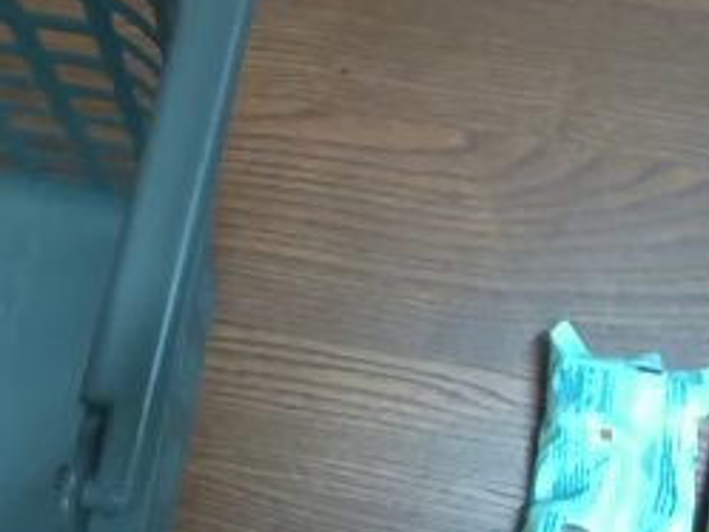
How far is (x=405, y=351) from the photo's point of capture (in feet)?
1.50

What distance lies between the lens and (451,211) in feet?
1.56

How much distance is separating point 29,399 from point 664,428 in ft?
0.95

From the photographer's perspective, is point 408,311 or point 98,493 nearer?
point 98,493

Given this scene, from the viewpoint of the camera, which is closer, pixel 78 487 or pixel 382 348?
pixel 78 487

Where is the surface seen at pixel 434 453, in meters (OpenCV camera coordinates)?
(0.037, 0.090, 0.444)

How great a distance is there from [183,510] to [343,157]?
0.637 ft

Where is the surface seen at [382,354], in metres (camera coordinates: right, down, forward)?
(0.013, 0.043, 0.456)

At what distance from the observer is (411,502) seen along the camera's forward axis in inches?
17.28

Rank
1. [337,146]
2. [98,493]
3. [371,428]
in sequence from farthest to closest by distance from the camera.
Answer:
[337,146], [371,428], [98,493]

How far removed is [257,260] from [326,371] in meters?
0.07

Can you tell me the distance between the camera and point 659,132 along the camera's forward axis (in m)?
0.49

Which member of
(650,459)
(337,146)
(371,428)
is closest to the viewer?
(650,459)

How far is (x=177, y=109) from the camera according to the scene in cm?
18.8

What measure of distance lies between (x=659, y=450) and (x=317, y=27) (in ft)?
0.90

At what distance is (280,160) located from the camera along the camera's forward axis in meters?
0.48

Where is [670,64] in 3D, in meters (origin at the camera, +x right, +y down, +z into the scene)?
(0.166, -0.106, 0.497)

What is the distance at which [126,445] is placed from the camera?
0.557 feet

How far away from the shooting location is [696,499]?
16.47 inches

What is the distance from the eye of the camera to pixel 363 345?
18.01 inches

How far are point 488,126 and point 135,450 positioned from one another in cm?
35.3

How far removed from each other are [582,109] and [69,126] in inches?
10.33

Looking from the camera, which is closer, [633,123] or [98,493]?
[98,493]
